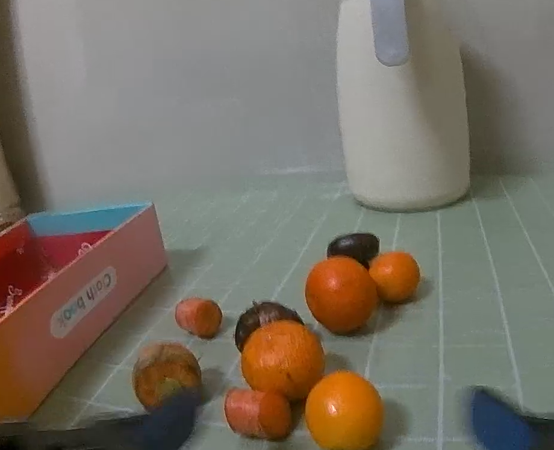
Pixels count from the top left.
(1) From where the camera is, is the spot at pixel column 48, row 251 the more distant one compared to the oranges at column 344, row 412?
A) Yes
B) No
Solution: A
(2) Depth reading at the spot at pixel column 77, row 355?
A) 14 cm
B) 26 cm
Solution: B
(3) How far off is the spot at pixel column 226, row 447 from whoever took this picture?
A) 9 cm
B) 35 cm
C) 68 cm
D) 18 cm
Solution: D
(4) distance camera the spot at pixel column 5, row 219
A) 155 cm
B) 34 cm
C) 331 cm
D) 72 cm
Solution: D
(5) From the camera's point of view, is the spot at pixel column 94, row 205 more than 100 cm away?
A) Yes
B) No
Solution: B
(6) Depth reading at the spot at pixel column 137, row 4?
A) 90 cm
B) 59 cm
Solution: B
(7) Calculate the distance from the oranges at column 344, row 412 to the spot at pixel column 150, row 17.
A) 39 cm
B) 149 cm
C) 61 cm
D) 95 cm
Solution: C
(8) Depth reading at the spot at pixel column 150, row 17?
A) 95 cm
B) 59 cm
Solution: B
